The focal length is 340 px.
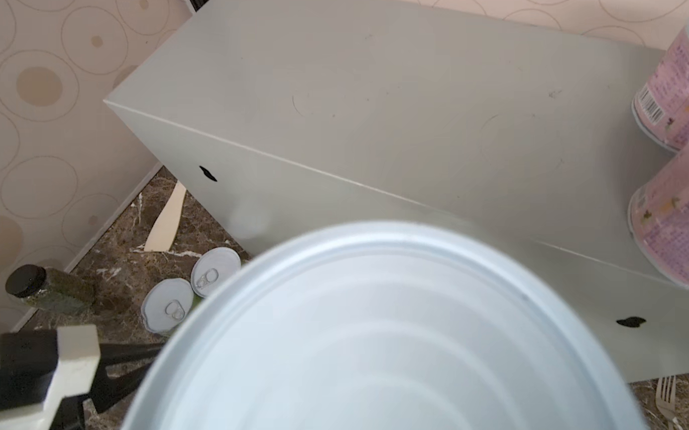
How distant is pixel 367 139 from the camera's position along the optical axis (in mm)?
255

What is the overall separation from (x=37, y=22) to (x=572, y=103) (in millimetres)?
732

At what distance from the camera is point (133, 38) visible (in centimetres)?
66.9

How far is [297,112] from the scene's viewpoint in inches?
10.91

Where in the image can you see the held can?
(373, 358)

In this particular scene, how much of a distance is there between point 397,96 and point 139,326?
0.556 m

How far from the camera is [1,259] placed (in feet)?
2.064

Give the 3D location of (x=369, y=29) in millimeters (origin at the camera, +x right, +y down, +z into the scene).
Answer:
(26, -169, 314)

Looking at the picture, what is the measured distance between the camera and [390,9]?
32.4 centimetres

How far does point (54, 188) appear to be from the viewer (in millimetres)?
655

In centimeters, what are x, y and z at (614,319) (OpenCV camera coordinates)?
(20.3, 7.3, 23.6)

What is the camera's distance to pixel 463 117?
0.821 feet

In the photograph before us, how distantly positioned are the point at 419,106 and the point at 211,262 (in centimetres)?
42.6

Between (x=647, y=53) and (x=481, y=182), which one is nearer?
(x=481, y=182)

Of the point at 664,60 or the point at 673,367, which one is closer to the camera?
the point at 664,60

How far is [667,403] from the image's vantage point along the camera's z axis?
423 millimetres

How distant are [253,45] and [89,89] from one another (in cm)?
48.1
